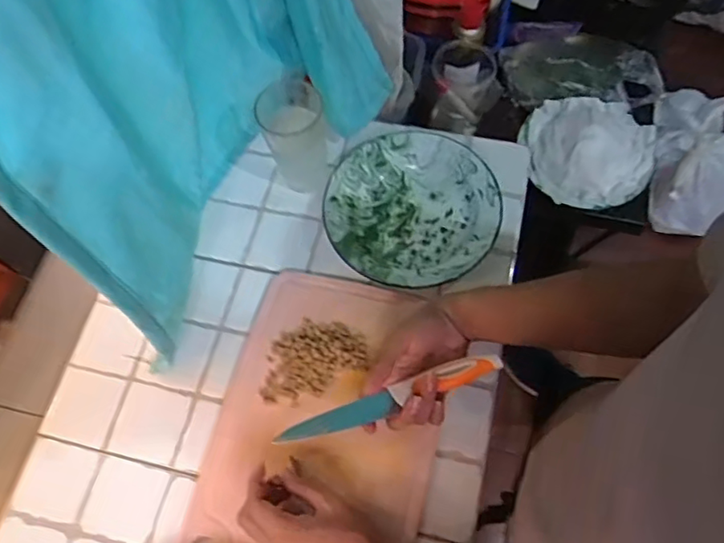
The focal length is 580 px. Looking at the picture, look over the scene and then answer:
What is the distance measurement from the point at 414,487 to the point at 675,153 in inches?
37.57

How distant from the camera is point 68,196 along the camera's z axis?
417 millimetres

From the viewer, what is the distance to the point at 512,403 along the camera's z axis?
1489mm

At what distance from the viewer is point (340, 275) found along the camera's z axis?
71.0cm

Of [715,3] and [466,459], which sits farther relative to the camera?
[715,3]

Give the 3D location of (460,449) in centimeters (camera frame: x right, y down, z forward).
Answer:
(10.6, 19.1, 62.0)

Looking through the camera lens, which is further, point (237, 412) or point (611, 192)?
point (611, 192)

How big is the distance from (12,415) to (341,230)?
4.222ft

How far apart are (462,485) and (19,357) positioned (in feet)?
4.624

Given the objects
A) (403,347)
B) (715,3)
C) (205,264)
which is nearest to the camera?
(403,347)

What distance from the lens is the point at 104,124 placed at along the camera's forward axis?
16.58 inches

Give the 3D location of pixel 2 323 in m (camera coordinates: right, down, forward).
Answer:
(-0.989, 0.143, 1.588)

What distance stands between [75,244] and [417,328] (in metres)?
0.338

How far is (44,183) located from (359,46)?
17.53 inches

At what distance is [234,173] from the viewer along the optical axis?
0.771 m

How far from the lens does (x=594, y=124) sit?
91.3 cm

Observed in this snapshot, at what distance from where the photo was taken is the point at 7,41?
337 mm

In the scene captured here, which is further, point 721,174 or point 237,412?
point 721,174

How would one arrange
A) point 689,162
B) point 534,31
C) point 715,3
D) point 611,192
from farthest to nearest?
point 715,3 → point 689,162 → point 534,31 → point 611,192

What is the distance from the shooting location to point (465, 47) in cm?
88.1

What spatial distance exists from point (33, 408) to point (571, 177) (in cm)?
144.6

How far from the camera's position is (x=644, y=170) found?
2.953 feet

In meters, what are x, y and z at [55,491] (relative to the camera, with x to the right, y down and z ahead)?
(-0.331, 0.238, 0.624)
